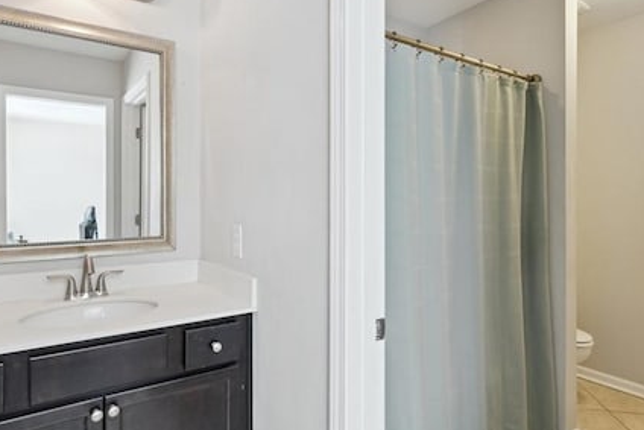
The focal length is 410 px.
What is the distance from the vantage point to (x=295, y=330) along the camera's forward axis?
124cm

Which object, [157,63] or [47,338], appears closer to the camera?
[47,338]

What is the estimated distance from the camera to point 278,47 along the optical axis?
4.22ft

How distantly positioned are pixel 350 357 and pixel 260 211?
579mm

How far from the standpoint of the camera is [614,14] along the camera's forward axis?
111 inches

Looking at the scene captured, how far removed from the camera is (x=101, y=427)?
46.9 inches

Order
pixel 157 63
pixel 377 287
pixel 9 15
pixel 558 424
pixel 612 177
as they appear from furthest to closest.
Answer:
1. pixel 612 177
2. pixel 558 424
3. pixel 157 63
4. pixel 9 15
5. pixel 377 287

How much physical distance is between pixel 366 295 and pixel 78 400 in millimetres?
900

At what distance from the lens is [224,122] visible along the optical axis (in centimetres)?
164

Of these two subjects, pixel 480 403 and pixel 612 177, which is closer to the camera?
pixel 480 403

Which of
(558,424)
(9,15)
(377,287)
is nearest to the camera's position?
(377,287)

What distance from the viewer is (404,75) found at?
1.57 metres

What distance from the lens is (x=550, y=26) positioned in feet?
7.47

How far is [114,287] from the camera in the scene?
1.68 meters

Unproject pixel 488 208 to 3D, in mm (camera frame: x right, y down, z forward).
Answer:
(764, -31, 1969)

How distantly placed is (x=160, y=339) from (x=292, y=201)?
0.61 m

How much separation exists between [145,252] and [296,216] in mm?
922

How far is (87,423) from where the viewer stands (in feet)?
3.85

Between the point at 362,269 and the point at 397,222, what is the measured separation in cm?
54

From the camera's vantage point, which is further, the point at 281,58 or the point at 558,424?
the point at 558,424

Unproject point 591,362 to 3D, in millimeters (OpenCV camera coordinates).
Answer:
(1854, 1018, 3012)

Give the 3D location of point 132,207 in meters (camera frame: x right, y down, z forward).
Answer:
(-0.84, -0.03, 1.76)

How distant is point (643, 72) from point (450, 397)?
2.48 meters
